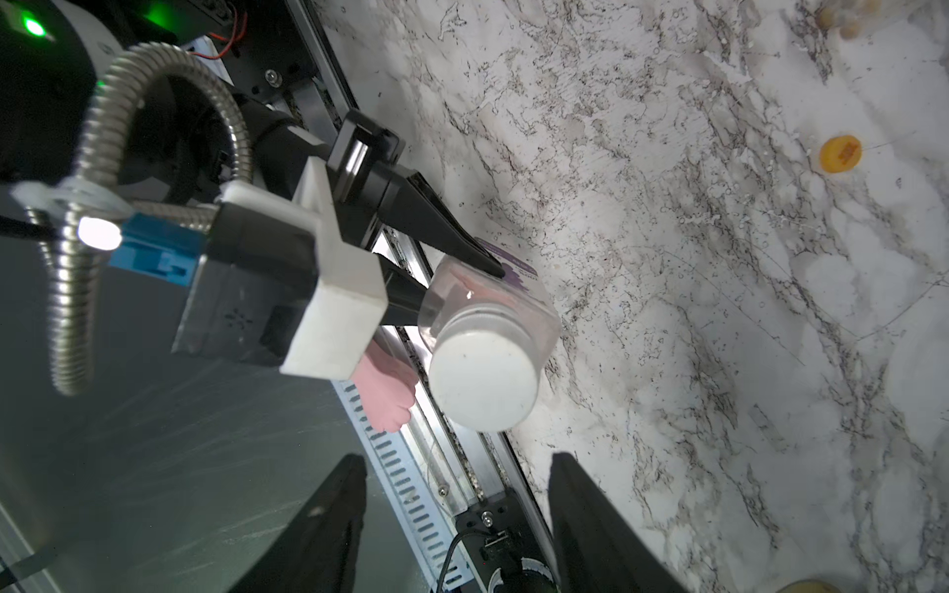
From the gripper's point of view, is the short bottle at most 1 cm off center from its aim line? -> No.
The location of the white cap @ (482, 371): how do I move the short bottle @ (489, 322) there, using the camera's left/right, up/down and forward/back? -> Left by 0.2 cm, then down by 1.7 cm, then forward by 0.1 cm.
